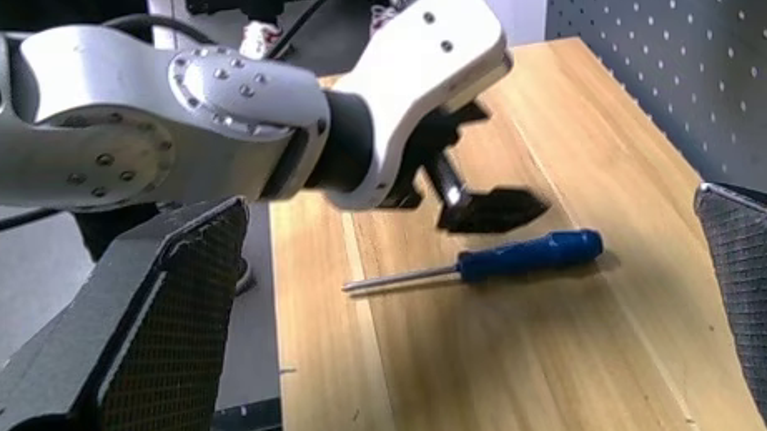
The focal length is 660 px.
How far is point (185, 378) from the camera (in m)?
0.076
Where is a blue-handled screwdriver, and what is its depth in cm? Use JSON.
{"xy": [563, 248], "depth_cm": 38.9}
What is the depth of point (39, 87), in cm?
21.2
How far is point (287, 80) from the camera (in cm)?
27.1
